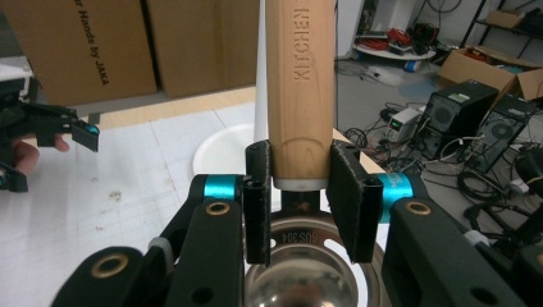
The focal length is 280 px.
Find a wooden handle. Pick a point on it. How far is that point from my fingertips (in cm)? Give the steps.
Where the fingertips would meet: pixel (293, 169), depth ~ 11.2 cm
Wooden handle: pixel (300, 24), depth ~ 9.5 cm
Forward = object depth - fingertip depth = 9.5 - 11.2 = -1.7 cm
Right of the fingertips ~ 0.1 cm
Down from the fingertips ~ -5.0 cm
Total distance = sqrt(forward**2 + right**2 + down**2) = sqrt((-1.7)**2 + 0.1**2 + (-5.0)**2) = 5.3 cm
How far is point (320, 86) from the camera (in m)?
0.099
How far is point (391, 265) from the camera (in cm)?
6.9
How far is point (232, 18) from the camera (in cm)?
177.3
